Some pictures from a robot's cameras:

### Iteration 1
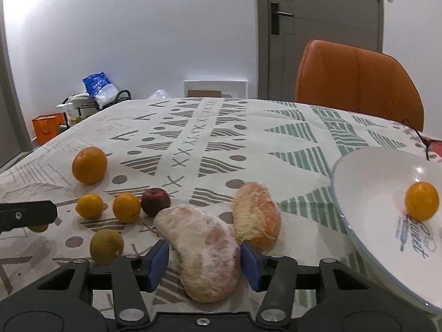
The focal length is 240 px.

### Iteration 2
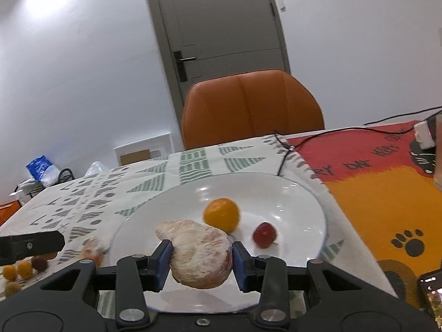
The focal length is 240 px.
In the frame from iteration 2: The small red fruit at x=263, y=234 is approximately 24 mm in width.
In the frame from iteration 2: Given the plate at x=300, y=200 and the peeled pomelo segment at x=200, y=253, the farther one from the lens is the plate.
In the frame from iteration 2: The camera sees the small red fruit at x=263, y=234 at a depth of 214 mm.
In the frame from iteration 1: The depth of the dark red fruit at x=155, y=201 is 204 mm.
